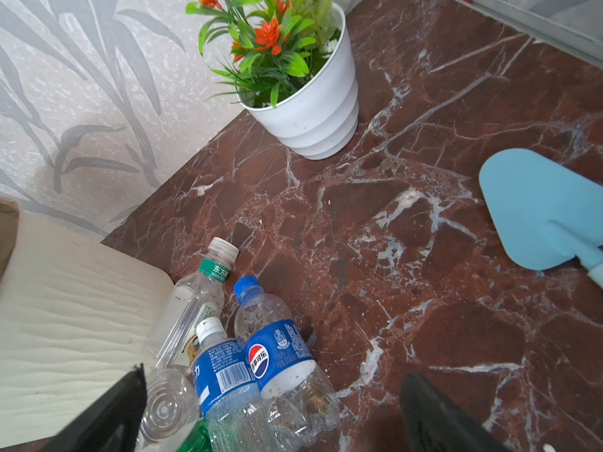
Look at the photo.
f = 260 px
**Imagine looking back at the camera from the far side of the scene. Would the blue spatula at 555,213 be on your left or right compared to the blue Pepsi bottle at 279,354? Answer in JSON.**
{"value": "left"}

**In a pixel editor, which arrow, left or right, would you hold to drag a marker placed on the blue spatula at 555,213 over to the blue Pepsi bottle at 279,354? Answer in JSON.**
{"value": "left"}

